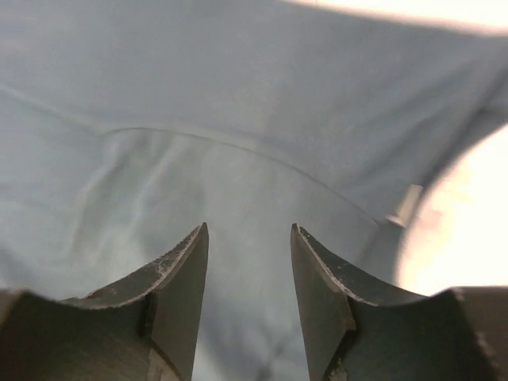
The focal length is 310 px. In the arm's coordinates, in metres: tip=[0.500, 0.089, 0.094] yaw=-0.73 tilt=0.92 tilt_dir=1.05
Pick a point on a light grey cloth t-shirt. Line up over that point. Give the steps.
Light grey cloth t-shirt: at (157, 118)
Going straight down, the gripper lands at: (275, 223)
Offset right in the picture ~ -0.093 m
Offset up in the picture ~ 0.081 m
Picture right, in the arm's axes = (cos(yaw), sin(yaw)) = (cos(-0.73), sin(-0.73)) = (0.745, -0.667)
Picture up, in the arm's axes = (-sin(yaw), cos(yaw)) = (0.667, 0.745)
Move = offset right * picture right + offset up * picture up = -0.093 * (0.745, -0.667) + 0.081 * (0.667, 0.745) = (-0.015, 0.122) m
New position = tip + move = (0.500, 0.089) + (-0.015, 0.122) = (0.485, 0.211) m
Distance to move = sqrt((-0.015)**2 + 0.122**2) = 0.123 m
Lined up to begin with (within 0.02 m)? 0.123 >= 0.02, so no
